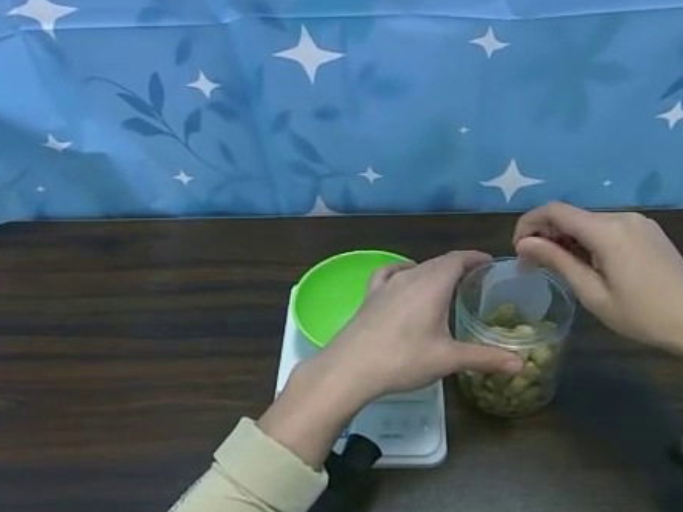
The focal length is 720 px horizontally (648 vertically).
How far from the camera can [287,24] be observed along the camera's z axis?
0.603 meters

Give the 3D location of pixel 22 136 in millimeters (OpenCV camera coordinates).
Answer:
(-305, -127, 680)

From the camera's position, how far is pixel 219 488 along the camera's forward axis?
0.431 m

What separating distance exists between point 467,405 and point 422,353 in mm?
148

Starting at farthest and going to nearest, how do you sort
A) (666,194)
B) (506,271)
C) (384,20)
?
1. (666,194)
2. (384,20)
3. (506,271)

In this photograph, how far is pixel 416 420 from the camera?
0.572 metres

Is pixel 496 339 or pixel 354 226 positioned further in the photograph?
pixel 354 226

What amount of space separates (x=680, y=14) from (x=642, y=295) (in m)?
0.290

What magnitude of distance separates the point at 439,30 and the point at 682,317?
1.050 ft

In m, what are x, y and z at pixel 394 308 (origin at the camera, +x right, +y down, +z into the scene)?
(0.035, 0.038, 0.484)

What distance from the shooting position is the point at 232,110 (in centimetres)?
68.8

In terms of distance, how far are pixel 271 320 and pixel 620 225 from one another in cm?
34.2

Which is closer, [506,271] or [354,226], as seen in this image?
[506,271]

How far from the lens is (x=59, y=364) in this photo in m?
0.658

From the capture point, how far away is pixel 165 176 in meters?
0.779

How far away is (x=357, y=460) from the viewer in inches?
19.85

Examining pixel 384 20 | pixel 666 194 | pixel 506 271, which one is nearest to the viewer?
pixel 506 271

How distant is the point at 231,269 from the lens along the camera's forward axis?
2.429 feet

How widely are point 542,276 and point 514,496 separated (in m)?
0.173

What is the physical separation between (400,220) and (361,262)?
0.682ft

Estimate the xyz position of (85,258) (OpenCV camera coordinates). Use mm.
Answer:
(-272, 2, 773)

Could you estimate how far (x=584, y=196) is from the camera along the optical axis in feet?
2.413
